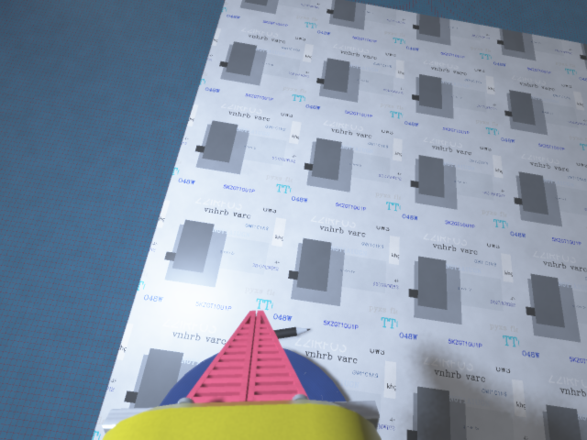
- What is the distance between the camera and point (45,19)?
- The camera sees point (45,19) at a depth of 128.2 cm.
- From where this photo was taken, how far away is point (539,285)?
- Point (539,285) sits 44.8 cm from the camera.
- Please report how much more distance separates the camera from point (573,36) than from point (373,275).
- Relative to point (373,275), point (573,36) is further back by 107.9 cm.
